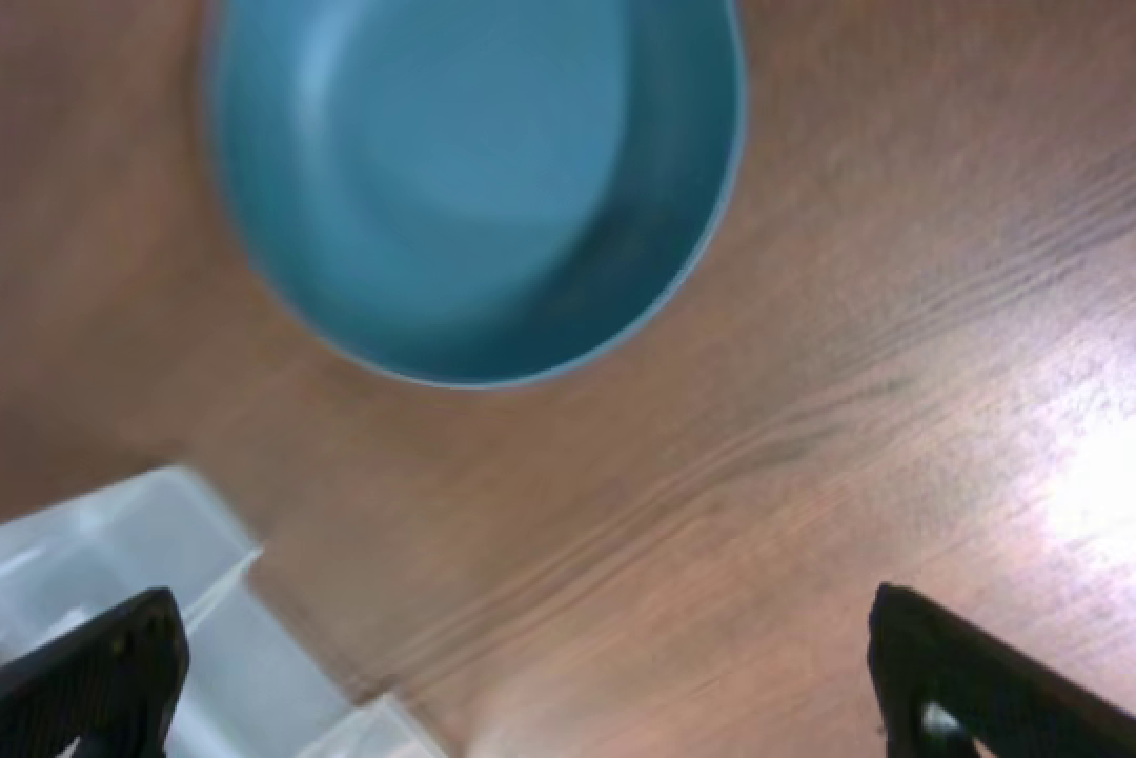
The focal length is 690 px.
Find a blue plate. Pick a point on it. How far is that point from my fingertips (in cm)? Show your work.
Where the fingertips would meet: pixel (510, 627), depth ≈ 9.5 cm
Blue plate: pixel (478, 148), depth ≈ 29.6 cm
Ahead = object depth - fingertip depth = 29.6 - 9.5 = 20.1 cm
Right of the fingertips ≈ -1.4 cm
Down from the fingertips ≈ -13.4 cm
Straight-line distance = √(ahead² + right² + down²) = √(20.1² + (-1.4)² + (-13.4)²) = 24.2 cm
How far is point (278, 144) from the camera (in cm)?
29.7
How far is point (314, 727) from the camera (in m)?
0.378
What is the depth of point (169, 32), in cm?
31.1
